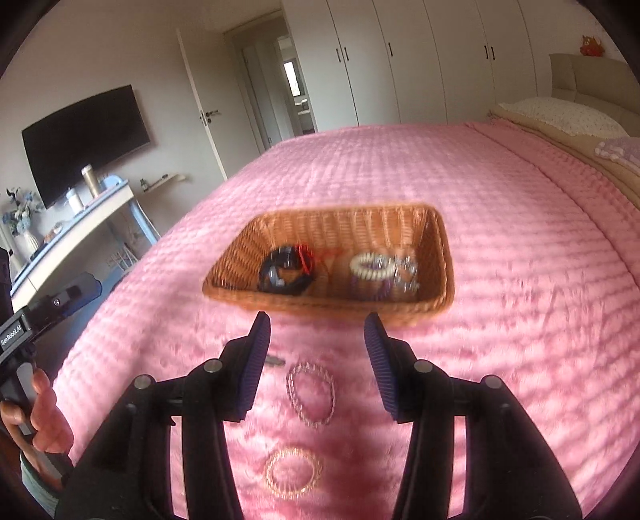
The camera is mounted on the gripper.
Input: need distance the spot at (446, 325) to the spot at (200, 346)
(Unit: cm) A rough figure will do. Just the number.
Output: 30
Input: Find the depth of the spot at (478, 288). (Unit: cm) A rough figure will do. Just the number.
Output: 26
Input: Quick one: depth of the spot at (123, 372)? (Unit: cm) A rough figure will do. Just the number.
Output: 26
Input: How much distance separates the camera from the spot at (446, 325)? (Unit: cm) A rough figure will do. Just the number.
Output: 24
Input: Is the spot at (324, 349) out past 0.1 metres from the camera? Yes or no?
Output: Yes
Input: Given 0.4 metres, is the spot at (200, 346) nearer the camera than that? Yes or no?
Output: Yes
